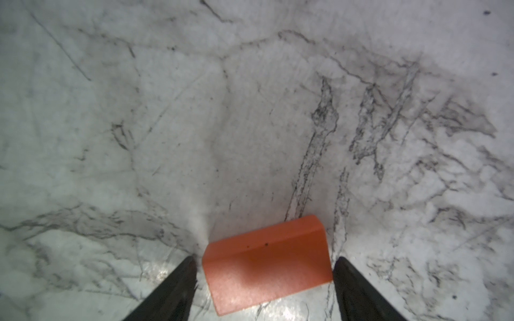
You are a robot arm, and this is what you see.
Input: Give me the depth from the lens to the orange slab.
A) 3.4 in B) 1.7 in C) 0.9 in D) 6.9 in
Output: A
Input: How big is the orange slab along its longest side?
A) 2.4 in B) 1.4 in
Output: A
